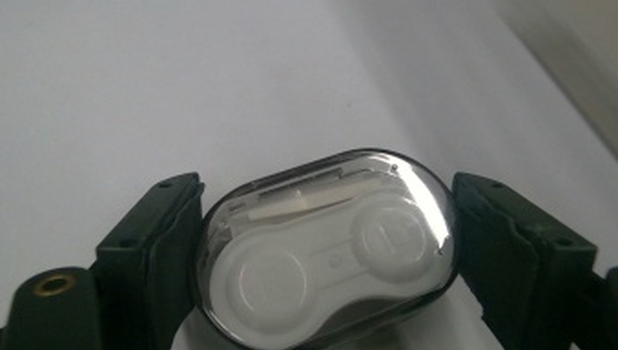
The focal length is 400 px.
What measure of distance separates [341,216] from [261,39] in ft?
0.302

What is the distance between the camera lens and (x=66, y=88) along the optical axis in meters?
0.127

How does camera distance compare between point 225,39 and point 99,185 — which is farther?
point 225,39

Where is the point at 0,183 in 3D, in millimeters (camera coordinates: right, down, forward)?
(-89, 2, 110)

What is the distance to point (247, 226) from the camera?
0.252ft

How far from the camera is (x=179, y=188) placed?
0.085 metres

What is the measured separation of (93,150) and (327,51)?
0.283 ft

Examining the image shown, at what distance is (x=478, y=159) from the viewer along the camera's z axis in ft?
0.425

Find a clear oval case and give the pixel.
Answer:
[327,250]

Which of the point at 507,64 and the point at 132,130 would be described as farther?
the point at 507,64

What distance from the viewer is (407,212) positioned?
79mm

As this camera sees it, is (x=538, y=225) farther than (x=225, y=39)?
No

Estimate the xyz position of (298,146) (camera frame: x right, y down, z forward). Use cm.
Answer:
(-0.4, -0.9, 12.5)

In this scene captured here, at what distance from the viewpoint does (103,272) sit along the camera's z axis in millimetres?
61

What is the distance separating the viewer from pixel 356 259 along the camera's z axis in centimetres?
7.3

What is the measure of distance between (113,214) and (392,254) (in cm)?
7.8

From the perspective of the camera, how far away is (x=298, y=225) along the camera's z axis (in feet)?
0.252

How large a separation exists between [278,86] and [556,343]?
0.104m
